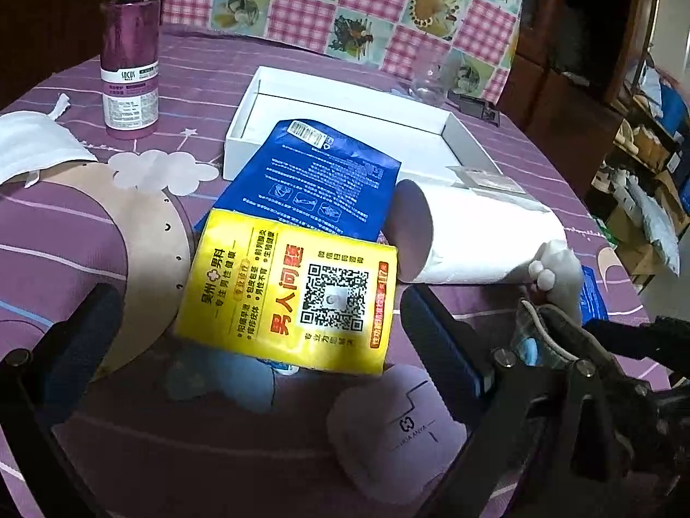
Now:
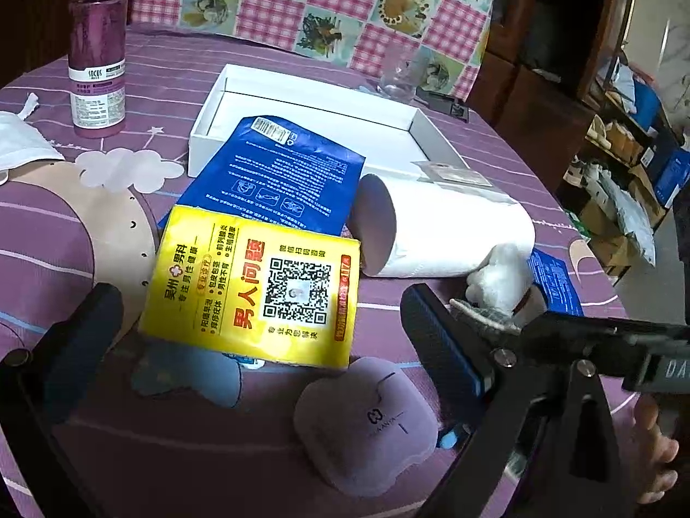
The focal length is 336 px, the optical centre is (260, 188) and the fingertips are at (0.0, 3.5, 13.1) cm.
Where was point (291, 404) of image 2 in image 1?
[324, 411]
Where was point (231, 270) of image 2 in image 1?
[269, 276]
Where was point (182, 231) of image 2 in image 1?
[220, 235]
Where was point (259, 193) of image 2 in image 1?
[296, 197]
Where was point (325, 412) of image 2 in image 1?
[357, 419]
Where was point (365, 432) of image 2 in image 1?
[396, 440]
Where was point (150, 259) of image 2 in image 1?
[185, 263]
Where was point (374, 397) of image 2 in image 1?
[406, 405]
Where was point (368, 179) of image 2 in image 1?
[404, 184]
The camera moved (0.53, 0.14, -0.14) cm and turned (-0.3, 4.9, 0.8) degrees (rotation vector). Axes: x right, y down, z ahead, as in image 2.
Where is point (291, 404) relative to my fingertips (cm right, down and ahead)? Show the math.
Same point in image 1: (324, 411)
Lens distortion: too large to triangulate
Depth by eye ≈ 13.9 cm
Right of the camera ≈ 1.5 cm
Down from the camera ≈ 10.6 cm
Offset = (right, down, depth) - fingertips = (1.5, 10.6, 13.9) - (0.0, 3.5, 13.1) = (1.5, 7.1, 0.8) cm
If I closed now, would that point be between the fingertips? no
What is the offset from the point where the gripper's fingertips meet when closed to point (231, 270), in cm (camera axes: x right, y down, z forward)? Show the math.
Same point in image 1: (269, 276)
Lens distortion: too large to triangulate
Depth by eye ≈ 15.8 cm
Right of the camera = (x - centre x) * depth / focal length = (231 - 260) * 15.8 / 336 = -1.4 cm
Down from the camera = (y - centre y) * depth / focal length = (270 - 188) * 15.8 / 336 = 3.9 cm
Offset = (right, down, depth) - fingertips = (-1.4, 3.9, 15.8) - (0.0, 3.5, 13.1) = (-1.4, 0.4, 2.7) cm
If I closed now, would that point be between the fingertips? no
